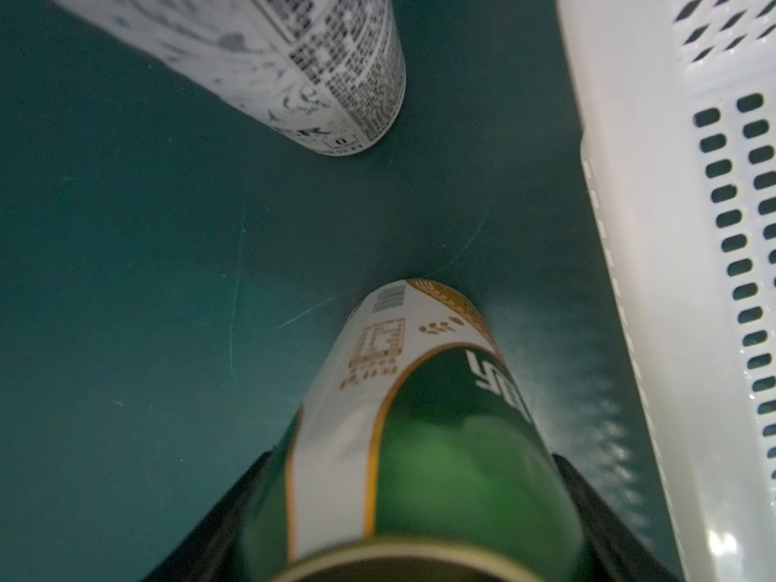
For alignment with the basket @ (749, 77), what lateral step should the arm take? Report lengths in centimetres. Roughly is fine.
Right 12cm
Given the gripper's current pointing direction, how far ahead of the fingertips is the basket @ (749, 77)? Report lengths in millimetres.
85mm
